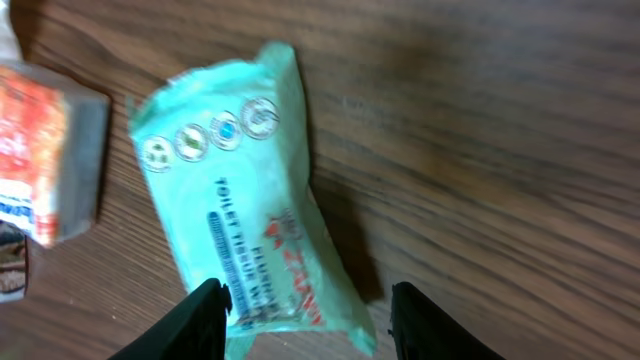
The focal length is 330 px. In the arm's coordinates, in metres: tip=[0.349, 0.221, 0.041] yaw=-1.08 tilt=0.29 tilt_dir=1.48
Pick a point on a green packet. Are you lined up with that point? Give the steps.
Green packet: pixel (218, 126)
Going straight down, the gripper lands at: (343, 234)
Error right in the picture ≈ -0.040 m
Error up in the picture ≈ 0.045 m
Picture right, in the arm's axes = (cos(yaw), sin(yaw)) = (cos(-1.08), sin(-1.08)) = (0.471, -0.882)
Picture up, in the arm's axes = (-sin(yaw), cos(yaw)) = (0.882, 0.471)
Move = error right × picture right + error up × picture up = -0.040 × (0.471, -0.882) + 0.045 × (0.882, 0.471) = (0.021, 0.056) m
Target = tip + move = (0.349, 0.221) + (0.021, 0.056) = (0.370, 0.277) m
Length of the move = √(0.021² + 0.056²) = 0.060 m
Lined up (within 0.02 m)? 0.060 ≥ 0.02, so no
